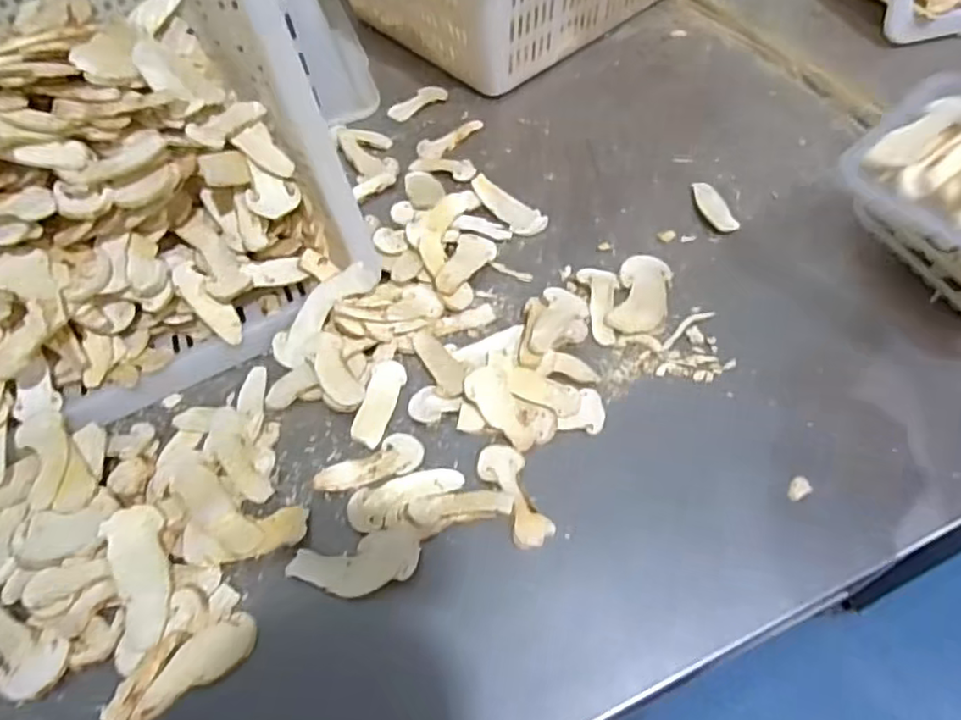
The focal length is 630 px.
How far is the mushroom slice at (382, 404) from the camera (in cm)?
52.1
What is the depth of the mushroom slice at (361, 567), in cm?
44.7
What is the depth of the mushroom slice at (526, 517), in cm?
46.7
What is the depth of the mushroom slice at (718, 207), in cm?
61.0
